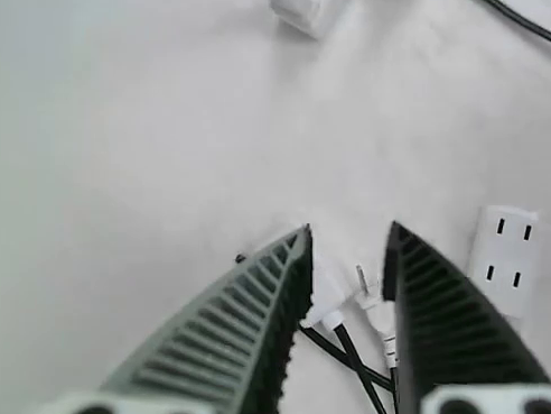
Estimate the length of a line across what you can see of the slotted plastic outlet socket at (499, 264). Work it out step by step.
True size ≈ 3.1 cm
Edges: (469, 256), (537, 274)
Size in pixels = √((537 - 469)² + (274 - 256)²) = 70 px
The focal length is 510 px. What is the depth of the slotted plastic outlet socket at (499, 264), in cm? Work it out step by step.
Depth = focal length × true size / size in pixels = 510 × 3.1 / 70 = 22.6 cm
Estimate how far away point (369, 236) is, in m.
0.241
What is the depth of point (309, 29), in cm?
23.3
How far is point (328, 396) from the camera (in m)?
0.248
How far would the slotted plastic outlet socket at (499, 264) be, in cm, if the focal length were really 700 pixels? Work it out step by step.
Depth = focal length × true size / size in pixels = 700 × 3.1 / 70 = 31.0 cm
